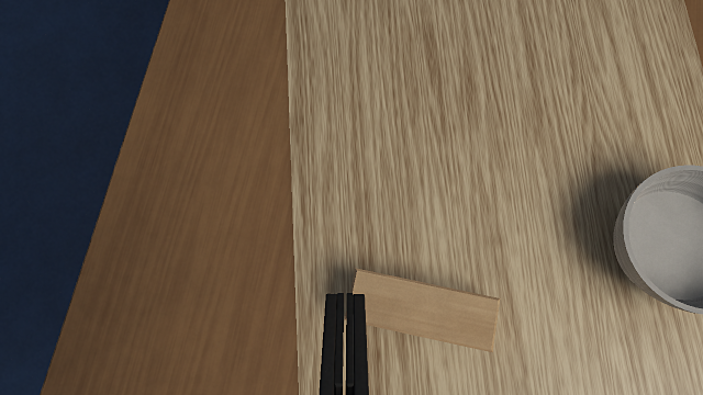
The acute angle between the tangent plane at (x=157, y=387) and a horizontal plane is 0°.
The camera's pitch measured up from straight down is 15°.
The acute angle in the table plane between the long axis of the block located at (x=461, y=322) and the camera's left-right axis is 12°.
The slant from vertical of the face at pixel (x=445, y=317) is 90°.
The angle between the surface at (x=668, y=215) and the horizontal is 0°.
